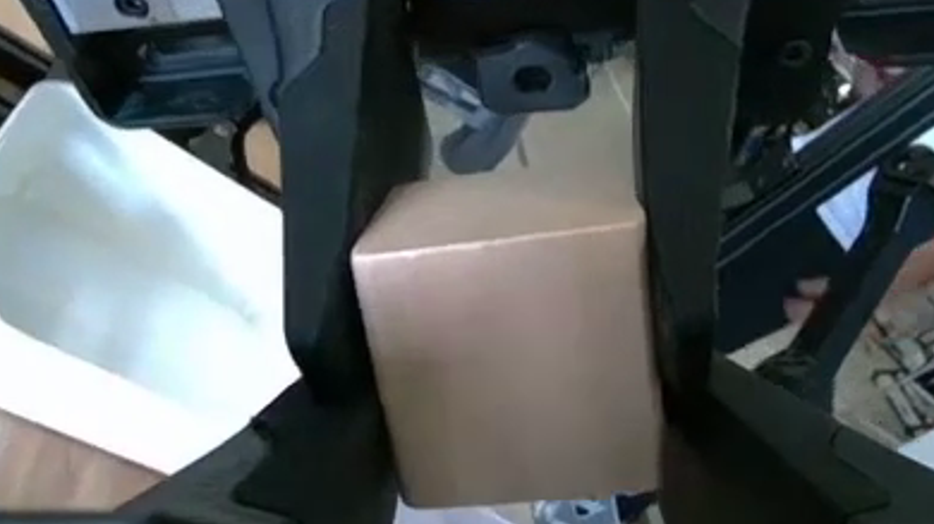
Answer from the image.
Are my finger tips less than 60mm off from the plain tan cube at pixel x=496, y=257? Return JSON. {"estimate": true}
